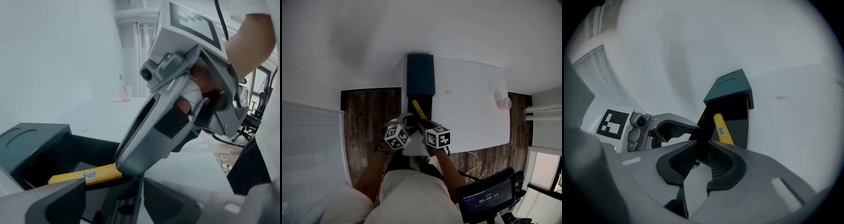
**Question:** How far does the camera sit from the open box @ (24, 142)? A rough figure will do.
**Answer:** 9cm

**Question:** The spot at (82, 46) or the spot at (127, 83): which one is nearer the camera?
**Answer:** The spot at (82, 46)

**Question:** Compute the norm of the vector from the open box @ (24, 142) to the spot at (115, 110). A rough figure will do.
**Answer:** 38cm

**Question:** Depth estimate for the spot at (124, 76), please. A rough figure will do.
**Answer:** 184cm

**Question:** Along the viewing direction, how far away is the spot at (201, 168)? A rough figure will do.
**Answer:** 18cm

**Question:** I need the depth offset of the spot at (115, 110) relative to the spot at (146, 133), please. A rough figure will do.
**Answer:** 37cm

